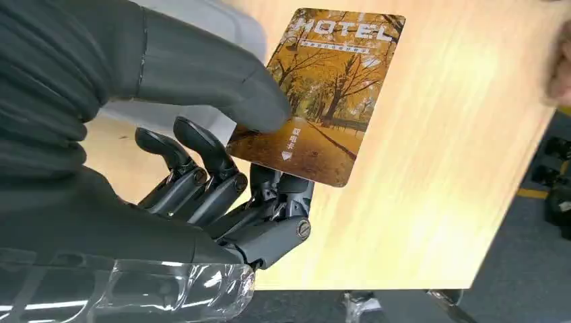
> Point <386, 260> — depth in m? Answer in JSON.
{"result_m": 0.319}
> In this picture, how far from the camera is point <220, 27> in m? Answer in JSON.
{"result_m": 0.166}
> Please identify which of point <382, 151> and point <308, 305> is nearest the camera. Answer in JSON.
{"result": "point <382, 151>"}
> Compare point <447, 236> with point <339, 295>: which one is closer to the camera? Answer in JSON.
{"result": "point <447, 236>"}
